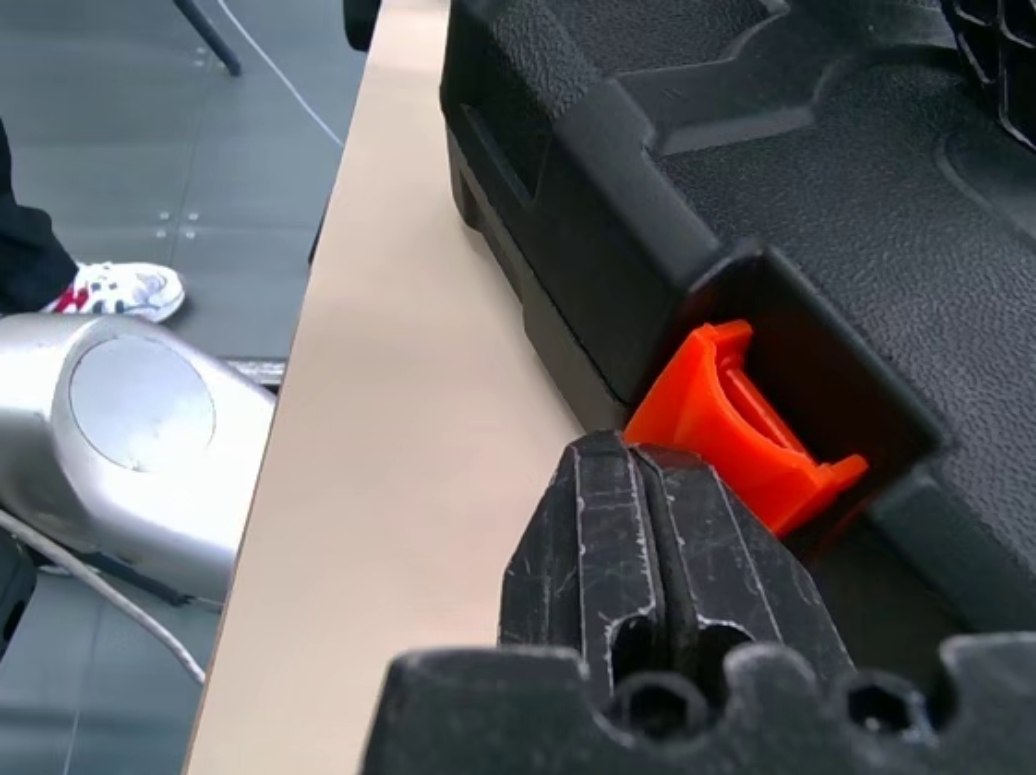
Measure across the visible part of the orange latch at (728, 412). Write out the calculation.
Real span: about 3.0 cm
Endpoints: (665, 366), (841, 494)
Span in pixels = sqrt((841 - 665)^2 + (494 - 366)^2) = 218 px
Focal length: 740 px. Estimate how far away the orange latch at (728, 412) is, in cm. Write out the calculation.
Depth = focal length * real span / span in pixels = 740 * 3.0 / 218 = 10.2 cm
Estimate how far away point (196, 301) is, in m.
1.063
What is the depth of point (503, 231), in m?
0.150
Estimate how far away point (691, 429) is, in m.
0.100
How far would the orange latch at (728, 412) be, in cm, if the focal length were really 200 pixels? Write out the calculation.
Depth = focal length * real span / span in pixels = 200 * 3.0 / 218 = 2.8 cm
